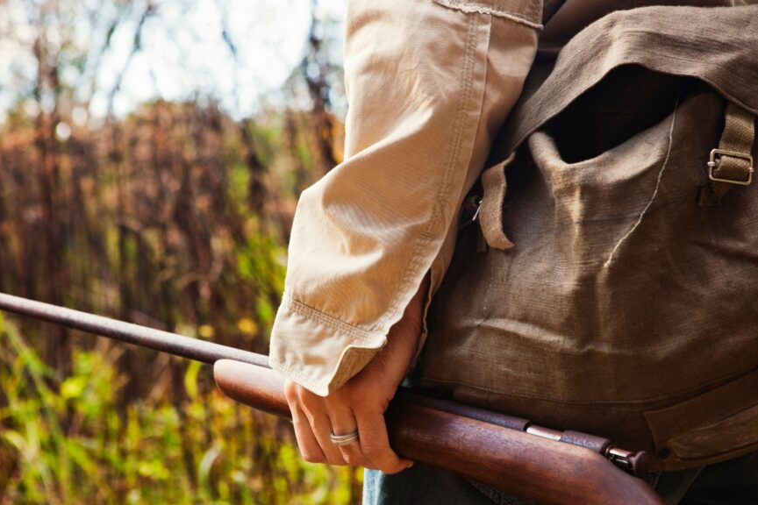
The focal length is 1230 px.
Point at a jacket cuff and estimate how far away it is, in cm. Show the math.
Position in the image: (318, 347)
Edges: (272, 335), (369, 360)
Apparent span = sqrt((369 - 272)^2 + (360 - 335)^2) = 100 px
Actual span ≈ 9.4 cm
Depth = focal length * actual span / apparent span = 1230 * 9.4 / 100 = 115.6 cm
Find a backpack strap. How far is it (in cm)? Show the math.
Position in the image: (730, 156)
Edges: (714, 206), (746, 110)
Apparent span = sqrt((746 - 714)^2 + (206 - 110)^2) = 101 px
Actual span ≈ 8.6 cm
Depth = focal length * actual span / apparent span = 1230 * 8.6 / 101 = 104.7 cm
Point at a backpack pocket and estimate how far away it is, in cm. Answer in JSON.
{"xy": [727, 418], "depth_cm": 106.6}
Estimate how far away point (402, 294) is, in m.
1.136
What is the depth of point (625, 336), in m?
1.052
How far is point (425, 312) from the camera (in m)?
1.175
